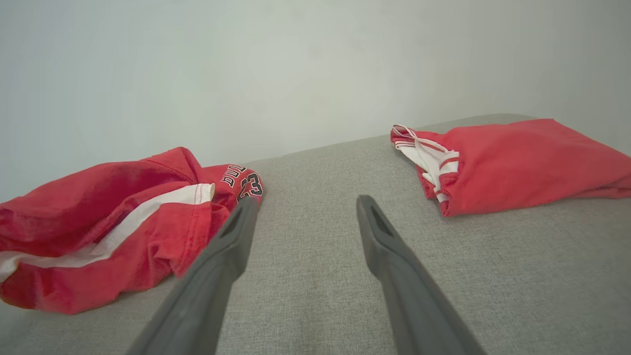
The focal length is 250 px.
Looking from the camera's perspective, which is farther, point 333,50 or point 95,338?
point 333,50

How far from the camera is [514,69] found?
0.550 metres

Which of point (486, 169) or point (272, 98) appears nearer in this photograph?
point (486, 169)

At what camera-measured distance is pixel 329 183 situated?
319 mm

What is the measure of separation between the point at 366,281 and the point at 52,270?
0.936ft

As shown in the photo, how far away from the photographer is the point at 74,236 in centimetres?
22.4

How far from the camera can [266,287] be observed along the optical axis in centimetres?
20.2

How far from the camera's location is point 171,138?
627 millimetres

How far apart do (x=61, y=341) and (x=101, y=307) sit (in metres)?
0.038

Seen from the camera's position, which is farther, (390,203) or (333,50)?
(333,50)

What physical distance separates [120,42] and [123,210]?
497 mm

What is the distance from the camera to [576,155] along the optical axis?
237mm

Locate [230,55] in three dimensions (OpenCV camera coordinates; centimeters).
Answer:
(-18.1, -25.8, 54.6)

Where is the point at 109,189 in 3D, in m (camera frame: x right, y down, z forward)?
(-0.198, 0.011, 0.233)

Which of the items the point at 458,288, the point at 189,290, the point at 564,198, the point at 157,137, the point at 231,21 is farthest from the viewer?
the point at 157,137

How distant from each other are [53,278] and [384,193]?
0.335m

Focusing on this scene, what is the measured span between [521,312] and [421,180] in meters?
0.157

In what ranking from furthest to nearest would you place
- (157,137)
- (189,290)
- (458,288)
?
(157,137) → (458,288) → (189,290)

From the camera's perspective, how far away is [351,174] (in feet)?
1.091

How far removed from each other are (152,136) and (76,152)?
0.231m

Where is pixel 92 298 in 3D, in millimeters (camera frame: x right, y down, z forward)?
(-204, 110, 210)

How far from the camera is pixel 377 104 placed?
588mm

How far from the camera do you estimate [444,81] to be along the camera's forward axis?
56.4cm
